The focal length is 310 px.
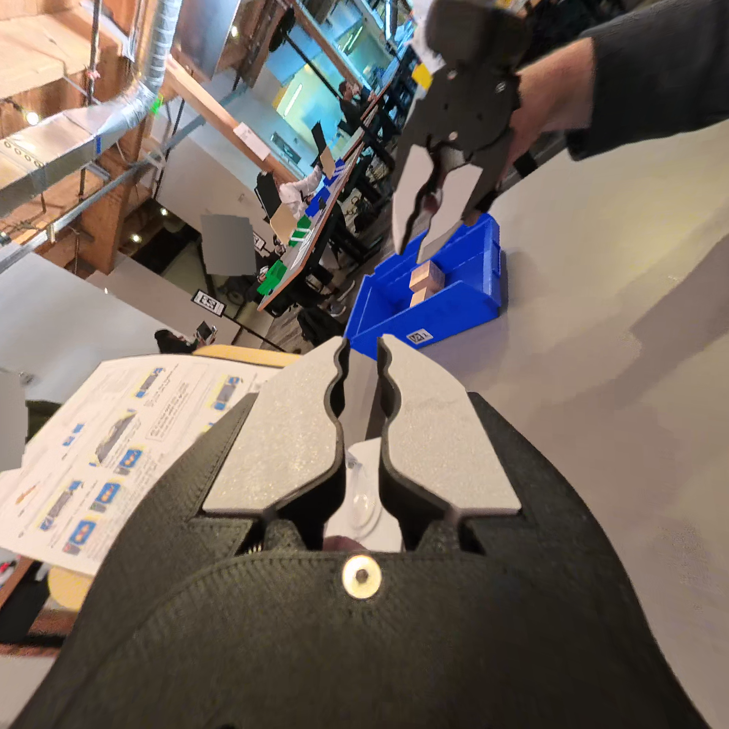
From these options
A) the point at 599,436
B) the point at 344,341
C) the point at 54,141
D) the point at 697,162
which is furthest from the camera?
the point at 54,141

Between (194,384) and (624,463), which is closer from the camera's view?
(624,463)

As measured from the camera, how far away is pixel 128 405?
0.444 meters

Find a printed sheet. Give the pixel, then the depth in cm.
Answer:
(98,445), 40.9 cm

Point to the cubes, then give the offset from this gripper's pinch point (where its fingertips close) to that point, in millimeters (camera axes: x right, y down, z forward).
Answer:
(426, 278), offset (121, -159, 459)

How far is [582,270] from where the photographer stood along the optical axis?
406mm

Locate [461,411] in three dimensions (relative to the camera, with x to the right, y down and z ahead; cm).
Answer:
(2.8, 1.3, 8.7)

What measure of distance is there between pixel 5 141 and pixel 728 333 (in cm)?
422.6

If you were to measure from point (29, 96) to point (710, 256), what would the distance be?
5.361m

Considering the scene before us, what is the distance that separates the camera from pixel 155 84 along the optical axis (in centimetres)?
327.8

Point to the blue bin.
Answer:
[445,311]

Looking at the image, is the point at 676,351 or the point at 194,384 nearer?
the point at 676,351

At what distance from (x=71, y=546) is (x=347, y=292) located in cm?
311.0

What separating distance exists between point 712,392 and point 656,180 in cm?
30.7

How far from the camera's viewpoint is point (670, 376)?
0.279m

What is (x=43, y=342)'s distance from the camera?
135.94 inches

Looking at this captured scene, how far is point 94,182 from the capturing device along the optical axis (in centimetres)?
442.8

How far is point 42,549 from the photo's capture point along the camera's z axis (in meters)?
0.333

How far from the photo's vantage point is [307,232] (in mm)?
2826

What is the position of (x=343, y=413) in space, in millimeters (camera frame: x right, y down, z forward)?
(-45, 107, 668)

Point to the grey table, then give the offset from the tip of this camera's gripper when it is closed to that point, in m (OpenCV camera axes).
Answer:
[591,355], offset (0.253, 0.000, 0.198)
